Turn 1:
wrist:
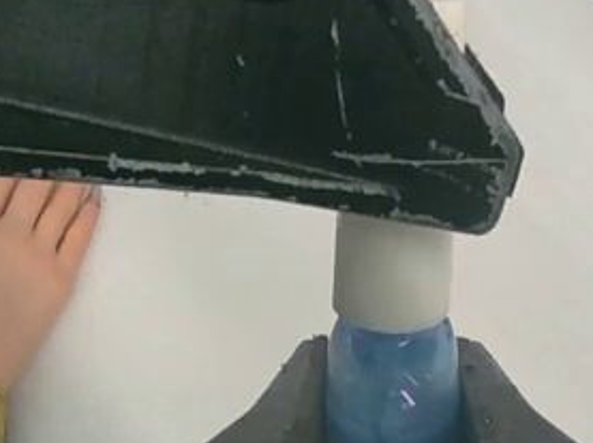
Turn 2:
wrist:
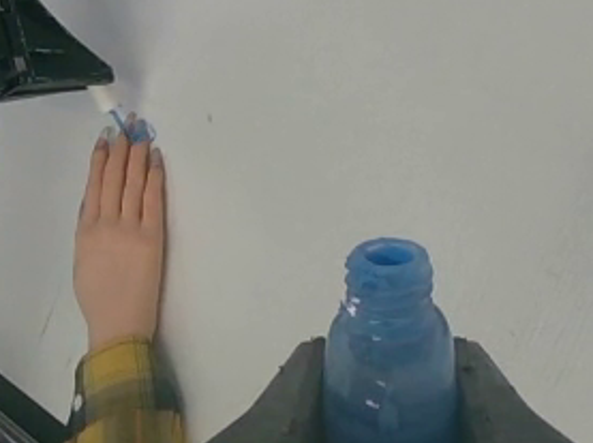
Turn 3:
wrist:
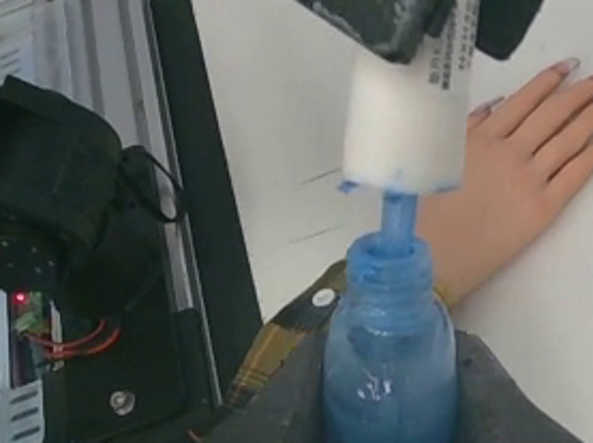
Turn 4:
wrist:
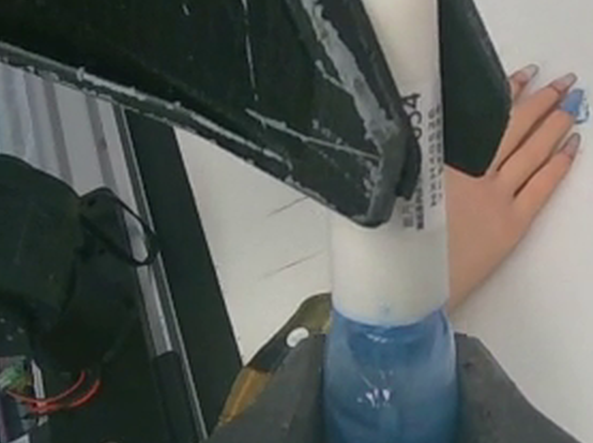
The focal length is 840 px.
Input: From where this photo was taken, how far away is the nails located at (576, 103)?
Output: 19.1 in
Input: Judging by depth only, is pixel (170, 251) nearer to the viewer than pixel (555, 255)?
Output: no
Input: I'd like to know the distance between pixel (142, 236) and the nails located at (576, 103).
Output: 11.2 in
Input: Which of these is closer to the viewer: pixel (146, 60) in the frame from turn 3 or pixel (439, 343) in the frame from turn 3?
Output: pixel (439, 343) in the frame from turn 3
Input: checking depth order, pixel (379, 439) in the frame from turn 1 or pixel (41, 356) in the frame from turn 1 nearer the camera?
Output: pixel (379, 439) in the frame from turn 1
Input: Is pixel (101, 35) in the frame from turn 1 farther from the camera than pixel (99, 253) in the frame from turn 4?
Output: no
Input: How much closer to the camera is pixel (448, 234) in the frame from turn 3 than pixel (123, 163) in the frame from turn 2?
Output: 9.4 in
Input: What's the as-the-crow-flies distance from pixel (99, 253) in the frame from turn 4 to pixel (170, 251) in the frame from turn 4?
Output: 1.9 in
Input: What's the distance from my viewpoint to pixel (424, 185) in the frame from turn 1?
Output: 3.9 in
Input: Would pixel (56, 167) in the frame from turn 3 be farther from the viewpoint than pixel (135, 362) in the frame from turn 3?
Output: no
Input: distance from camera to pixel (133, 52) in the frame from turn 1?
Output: 3.6 in
